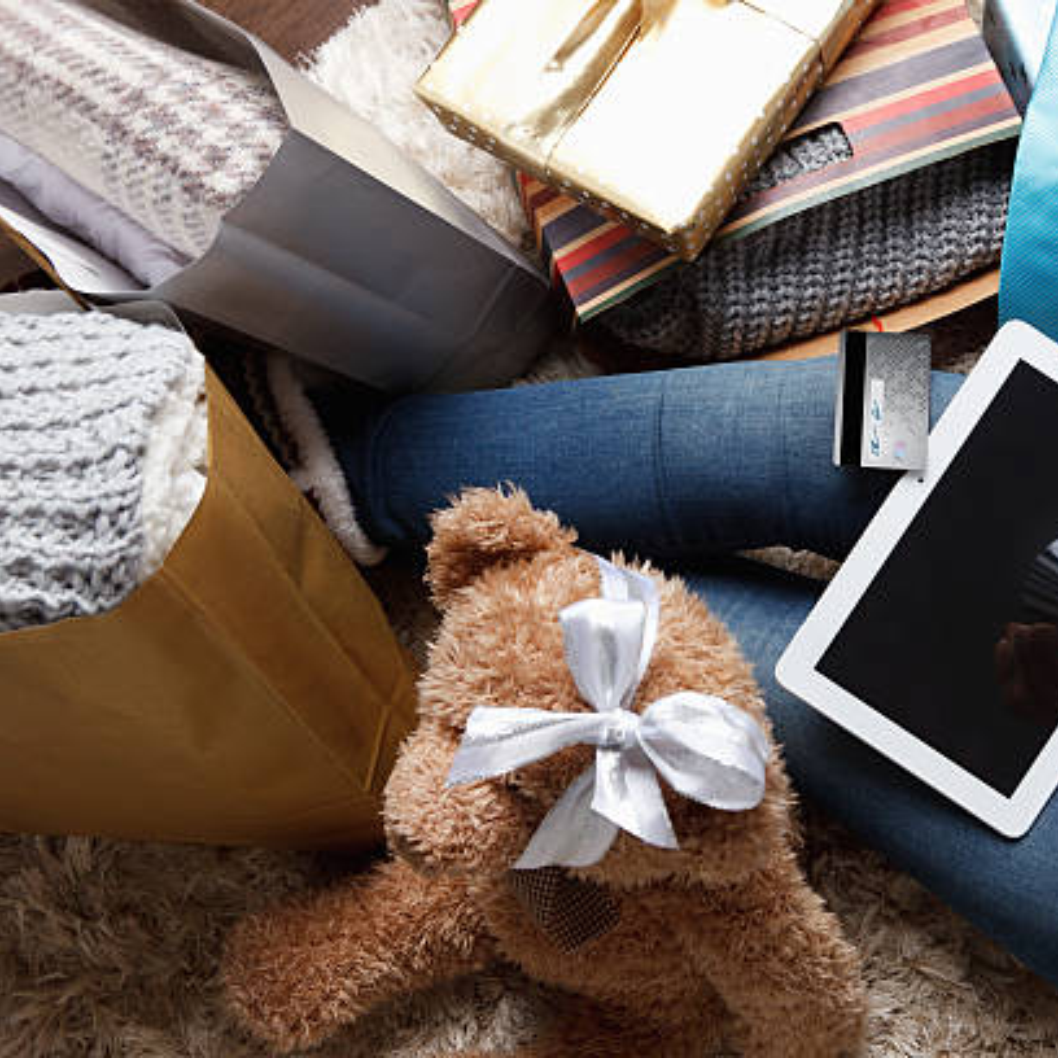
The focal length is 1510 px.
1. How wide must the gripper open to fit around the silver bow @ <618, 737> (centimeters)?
~14.4 cm
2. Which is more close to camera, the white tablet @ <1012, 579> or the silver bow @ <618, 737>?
the silver bow
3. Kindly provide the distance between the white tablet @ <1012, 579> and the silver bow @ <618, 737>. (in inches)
~11.0 in
